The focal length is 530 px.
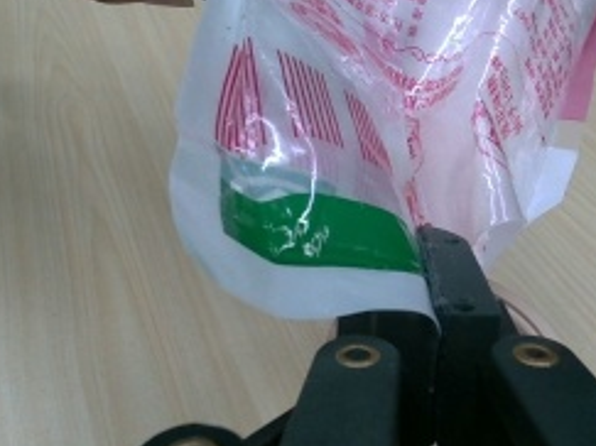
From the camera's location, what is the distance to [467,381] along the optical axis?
8.1 cm

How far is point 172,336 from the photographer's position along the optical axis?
0.261 m

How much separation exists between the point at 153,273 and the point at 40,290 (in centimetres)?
5.2

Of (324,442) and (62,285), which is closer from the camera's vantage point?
(324,442)

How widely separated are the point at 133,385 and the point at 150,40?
0.293m

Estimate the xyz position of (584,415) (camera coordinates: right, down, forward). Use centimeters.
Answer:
(3.3, 2.2, 5.7)

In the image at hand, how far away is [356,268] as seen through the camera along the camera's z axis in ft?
0.301

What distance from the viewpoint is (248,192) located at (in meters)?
0.096

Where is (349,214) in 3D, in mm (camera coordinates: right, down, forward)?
(10, -2, 96)

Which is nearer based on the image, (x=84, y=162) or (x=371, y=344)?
(x=371, y=344)

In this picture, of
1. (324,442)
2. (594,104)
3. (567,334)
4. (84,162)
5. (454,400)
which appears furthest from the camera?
(594,104)

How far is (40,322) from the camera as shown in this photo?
26.3 centimetres

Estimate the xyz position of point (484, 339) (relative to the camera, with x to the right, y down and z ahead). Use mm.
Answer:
(30, 19, 81)

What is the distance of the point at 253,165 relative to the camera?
0.318 ft

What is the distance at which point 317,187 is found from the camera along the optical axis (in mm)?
96

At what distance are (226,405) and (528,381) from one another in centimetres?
19.4

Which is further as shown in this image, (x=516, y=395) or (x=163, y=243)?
(x=163, y=243)

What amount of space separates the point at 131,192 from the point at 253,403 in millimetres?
151

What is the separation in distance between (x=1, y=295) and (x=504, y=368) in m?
0.265

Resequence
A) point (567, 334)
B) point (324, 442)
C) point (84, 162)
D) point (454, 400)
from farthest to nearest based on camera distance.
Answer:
point (84, 162), point (567, 334), point (454, 400), point (324, 442)

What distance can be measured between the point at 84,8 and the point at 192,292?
0.998ft

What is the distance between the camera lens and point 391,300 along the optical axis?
0.086 metres

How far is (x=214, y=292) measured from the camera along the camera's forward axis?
279mm
